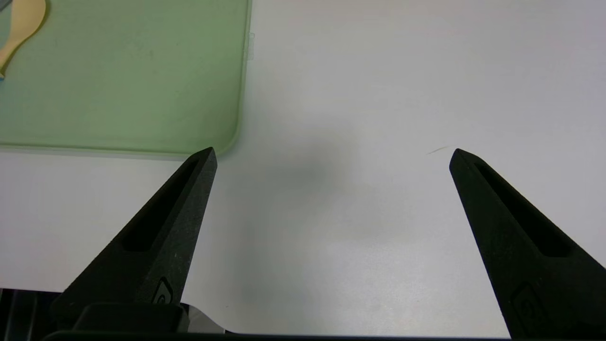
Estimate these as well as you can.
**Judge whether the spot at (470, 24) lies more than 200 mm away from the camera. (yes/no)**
yes

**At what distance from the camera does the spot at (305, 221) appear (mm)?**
around 304 mm

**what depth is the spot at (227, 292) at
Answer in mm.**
around 300 mm

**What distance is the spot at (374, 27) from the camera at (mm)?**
around 326 mm

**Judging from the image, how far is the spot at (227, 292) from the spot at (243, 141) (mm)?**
around 151 mm

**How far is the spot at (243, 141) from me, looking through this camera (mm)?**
around 317 mm

